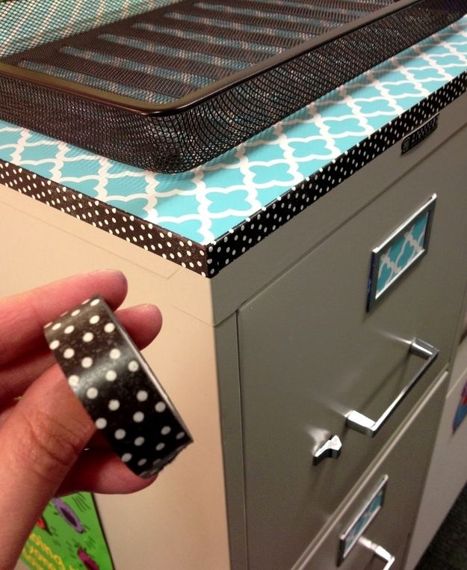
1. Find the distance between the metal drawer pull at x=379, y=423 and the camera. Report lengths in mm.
About 565 millimetres
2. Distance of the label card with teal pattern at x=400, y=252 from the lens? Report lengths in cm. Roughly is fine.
About 55 centimetres
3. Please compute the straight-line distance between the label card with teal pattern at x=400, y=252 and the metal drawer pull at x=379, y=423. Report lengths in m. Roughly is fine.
About 0.10 metres
